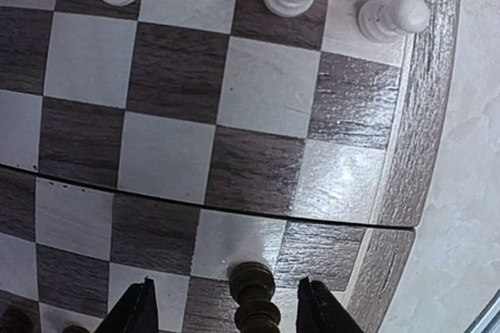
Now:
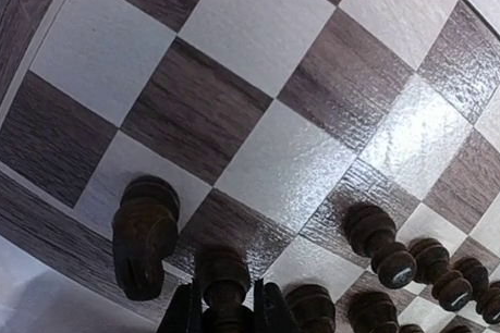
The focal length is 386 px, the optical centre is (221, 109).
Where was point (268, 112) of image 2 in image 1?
out of view
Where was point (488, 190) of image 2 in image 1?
[92, 284]
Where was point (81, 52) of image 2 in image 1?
out of view
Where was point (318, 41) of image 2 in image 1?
out of view
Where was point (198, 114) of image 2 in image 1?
out of view
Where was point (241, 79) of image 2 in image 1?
out of view
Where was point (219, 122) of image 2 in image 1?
out of view
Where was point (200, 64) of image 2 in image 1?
out of view
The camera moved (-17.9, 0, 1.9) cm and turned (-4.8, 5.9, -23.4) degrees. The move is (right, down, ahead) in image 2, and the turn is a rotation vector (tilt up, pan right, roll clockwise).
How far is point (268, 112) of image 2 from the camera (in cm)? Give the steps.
Match in image 1: out of view, so can't triangulate
Depth by eye ≈ 10.2 cm
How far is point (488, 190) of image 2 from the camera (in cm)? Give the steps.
Match in image 1: (92, 284)
Lens distortion: too large to triangulate
Depth by eye ≈ 11.2 cm
